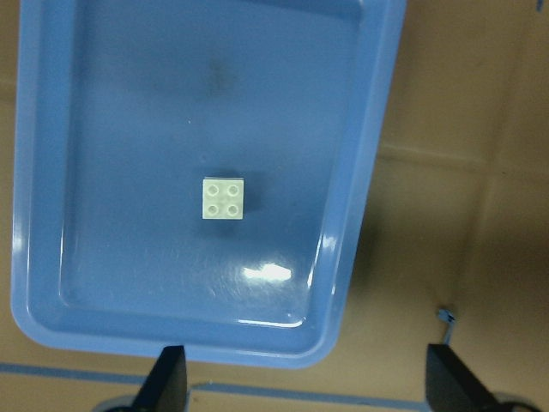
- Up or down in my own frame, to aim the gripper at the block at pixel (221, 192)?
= up
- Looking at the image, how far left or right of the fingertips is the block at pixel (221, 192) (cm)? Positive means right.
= -5.8
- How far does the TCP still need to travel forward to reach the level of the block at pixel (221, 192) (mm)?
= 165
